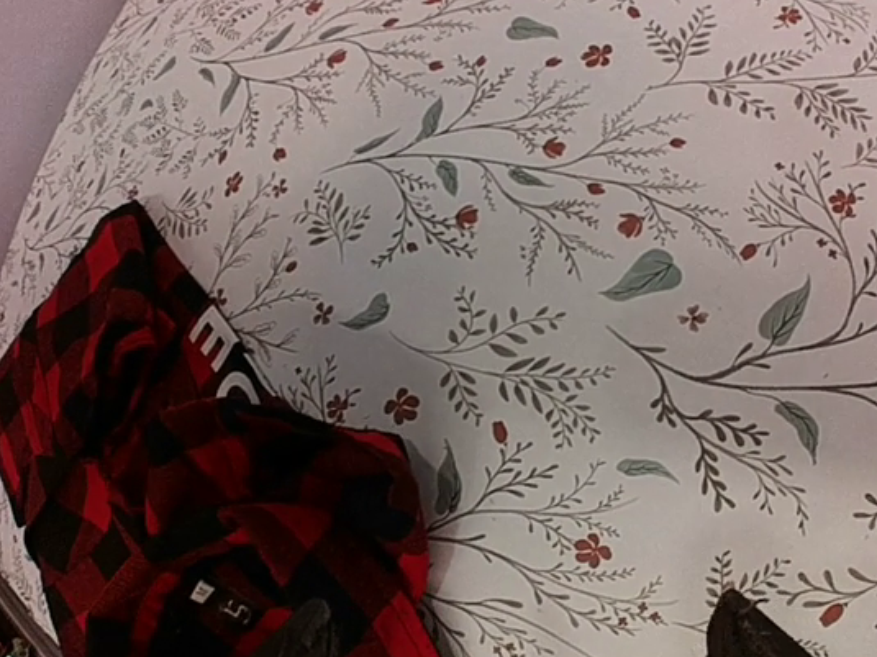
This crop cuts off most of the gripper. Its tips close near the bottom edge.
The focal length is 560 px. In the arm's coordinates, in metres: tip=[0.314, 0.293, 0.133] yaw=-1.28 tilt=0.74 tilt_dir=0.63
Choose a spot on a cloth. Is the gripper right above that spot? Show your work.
Cloth: pixel (105, 446)
Spot straight below the gripper: (613, 547)
Error right in the image ≈ -0.298 m
Error up in the image ≈ 0.039 m
Image right, in the arm's axes = (cos(yaw), sin(yaw)) = (cos(-1.28), sin(-1.28)) = (0.287, -0.958)
Image up, in the arm's axes = (-sin(yaw), cos(yaw)) = (0.958, 0.287)
Move = error right * image right + error up * image up = -0.298 * (0.287, -0.958) + 0.039 * (0.958, 0.287) = (-0.048, 0.297) m
New position = tip + move = (0.314, 0.293) + (-0.048, 0.297) = (0.266, 0.590) m
Distance to move = sqrt((-0.048)^2 + 0.297^2) = 0.301 m
Lined up (within 0.02 m)? 0.301 >= 0.02, so no
